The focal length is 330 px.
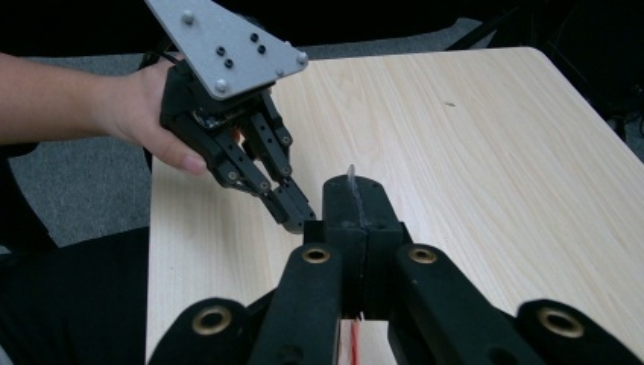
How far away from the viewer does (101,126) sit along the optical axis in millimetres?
263

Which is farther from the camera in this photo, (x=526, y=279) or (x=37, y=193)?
(x=37, y=193)

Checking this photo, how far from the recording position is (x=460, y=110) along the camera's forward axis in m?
0.445

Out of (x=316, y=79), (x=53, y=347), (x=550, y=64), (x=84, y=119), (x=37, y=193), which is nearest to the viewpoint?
(x=84, y=119)

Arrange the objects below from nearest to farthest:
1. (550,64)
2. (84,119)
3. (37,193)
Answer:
1. (84,119)
2. (550,64)
3. (37,193)

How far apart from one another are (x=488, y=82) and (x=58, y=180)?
1190mm

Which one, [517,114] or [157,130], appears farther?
[517,114]

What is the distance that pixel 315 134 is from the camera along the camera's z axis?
1.305ft

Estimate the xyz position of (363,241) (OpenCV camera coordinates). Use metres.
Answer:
(0.011, 0.015, 0.083)

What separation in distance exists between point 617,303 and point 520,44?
1297mm

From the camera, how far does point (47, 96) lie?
0.860ft

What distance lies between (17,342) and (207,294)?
184 mm

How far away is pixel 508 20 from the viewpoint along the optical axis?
126.2cm

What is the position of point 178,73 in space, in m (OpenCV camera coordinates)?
(-0.089, -0.067, 0.204)

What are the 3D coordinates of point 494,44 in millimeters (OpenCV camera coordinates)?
(734, -582, 1393)

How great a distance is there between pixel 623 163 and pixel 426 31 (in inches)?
46.07

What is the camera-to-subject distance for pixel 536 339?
5.4cm

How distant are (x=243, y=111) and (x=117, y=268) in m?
0.263

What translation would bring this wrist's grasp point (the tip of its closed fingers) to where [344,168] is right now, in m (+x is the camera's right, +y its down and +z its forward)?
(0.017, -0.022, 0.265)

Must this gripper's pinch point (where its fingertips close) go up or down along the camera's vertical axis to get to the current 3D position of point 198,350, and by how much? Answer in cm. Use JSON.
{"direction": "down", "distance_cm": 2.0}

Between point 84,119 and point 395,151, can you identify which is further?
point 395,151

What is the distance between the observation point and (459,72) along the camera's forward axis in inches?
19.23

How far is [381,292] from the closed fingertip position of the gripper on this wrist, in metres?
0.036

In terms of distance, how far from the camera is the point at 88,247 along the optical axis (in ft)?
1.248

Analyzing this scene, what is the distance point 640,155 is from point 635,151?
0.078 feet

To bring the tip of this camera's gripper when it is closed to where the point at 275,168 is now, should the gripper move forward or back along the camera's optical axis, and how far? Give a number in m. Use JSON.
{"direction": "forward", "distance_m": 0.129}

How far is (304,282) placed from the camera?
66 mm
